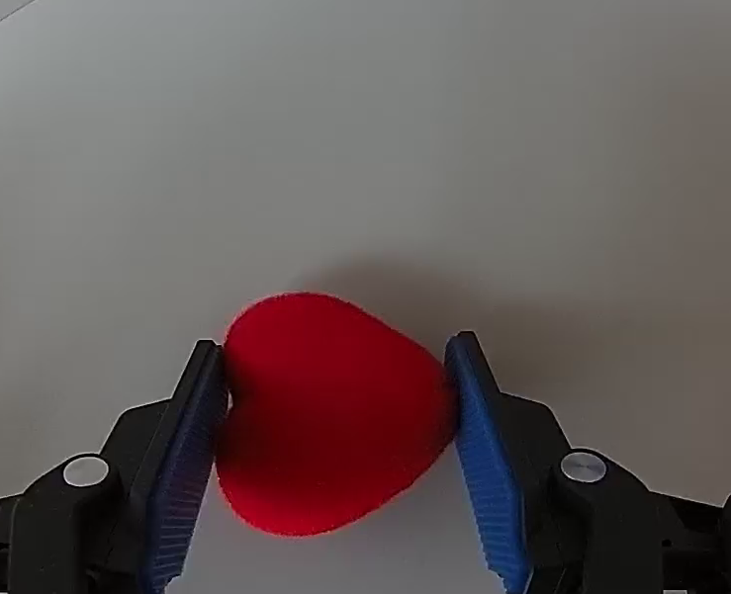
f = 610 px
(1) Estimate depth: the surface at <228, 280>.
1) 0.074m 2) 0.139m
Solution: 2
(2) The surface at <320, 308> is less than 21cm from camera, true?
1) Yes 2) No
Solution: 1
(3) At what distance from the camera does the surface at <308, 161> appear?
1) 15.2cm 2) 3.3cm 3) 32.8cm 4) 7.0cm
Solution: 1
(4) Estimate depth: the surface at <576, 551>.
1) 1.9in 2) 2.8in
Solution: 2
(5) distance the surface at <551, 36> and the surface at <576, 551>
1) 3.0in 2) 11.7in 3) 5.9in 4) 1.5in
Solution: 3
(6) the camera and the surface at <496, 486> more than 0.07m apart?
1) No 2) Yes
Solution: 2
